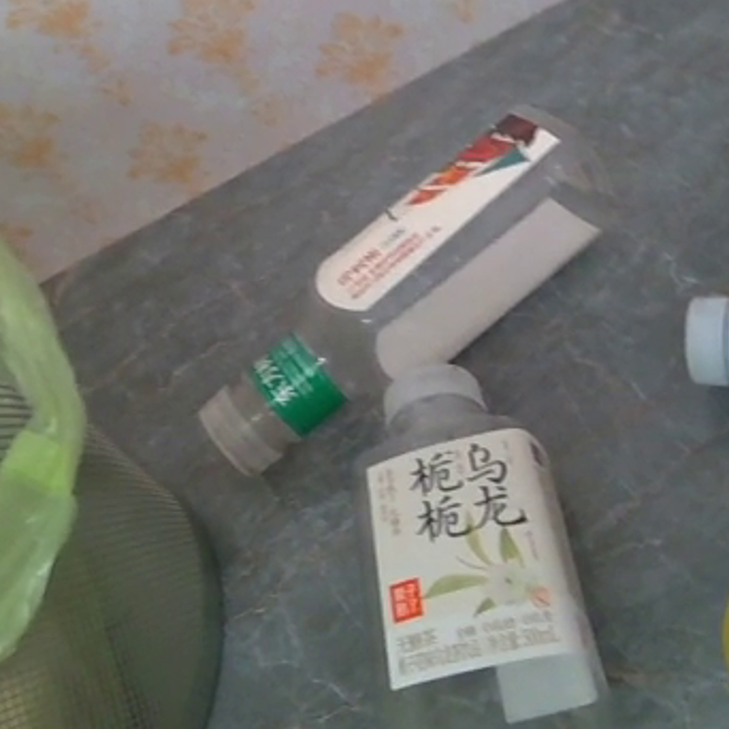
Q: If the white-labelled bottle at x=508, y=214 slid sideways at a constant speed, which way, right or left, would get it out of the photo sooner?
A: right
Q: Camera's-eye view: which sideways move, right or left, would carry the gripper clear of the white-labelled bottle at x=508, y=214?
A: left
